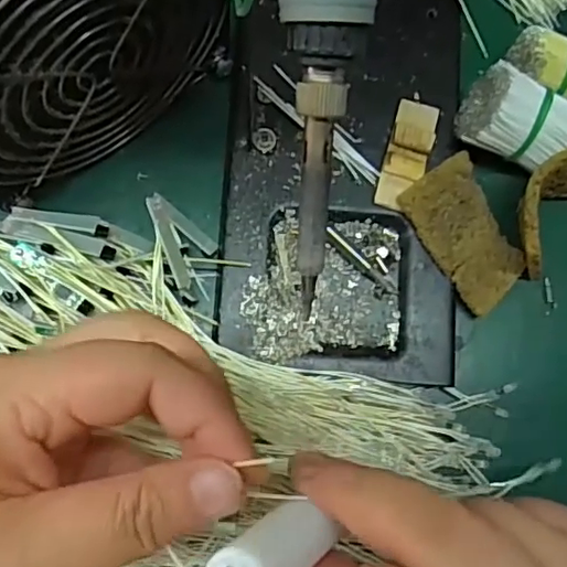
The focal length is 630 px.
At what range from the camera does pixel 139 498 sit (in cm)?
15.3

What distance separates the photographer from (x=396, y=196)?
0.890 feet

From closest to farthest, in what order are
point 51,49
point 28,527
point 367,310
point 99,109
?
point 28,527
point 51,49
point 99,109
point 367,310

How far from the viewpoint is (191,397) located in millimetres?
160

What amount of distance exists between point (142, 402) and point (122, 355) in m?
0.013

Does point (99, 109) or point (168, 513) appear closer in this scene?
point (168, 513)

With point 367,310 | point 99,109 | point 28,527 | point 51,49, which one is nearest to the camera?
point 28,527

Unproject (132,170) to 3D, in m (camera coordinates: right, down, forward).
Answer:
(-0.066, -0.050, 0.280)

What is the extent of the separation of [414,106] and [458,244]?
0.065 meters

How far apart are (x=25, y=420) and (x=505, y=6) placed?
0.930 ft

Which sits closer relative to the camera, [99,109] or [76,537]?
[76,537]

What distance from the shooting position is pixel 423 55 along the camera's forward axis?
0.289m

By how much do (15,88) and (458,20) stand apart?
20.1cm

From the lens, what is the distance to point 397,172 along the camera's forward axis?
0.897 feet

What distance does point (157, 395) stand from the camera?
157 millimetres

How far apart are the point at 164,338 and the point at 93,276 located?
0.073 metres

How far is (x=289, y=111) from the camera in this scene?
0.905ft

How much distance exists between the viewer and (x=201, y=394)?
162mm

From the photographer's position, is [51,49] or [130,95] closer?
[51,49]

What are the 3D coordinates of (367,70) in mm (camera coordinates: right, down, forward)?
(38, -96, 284)

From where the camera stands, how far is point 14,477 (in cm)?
14.9

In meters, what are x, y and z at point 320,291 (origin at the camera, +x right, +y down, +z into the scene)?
(0.016, 0.004, 0.271)
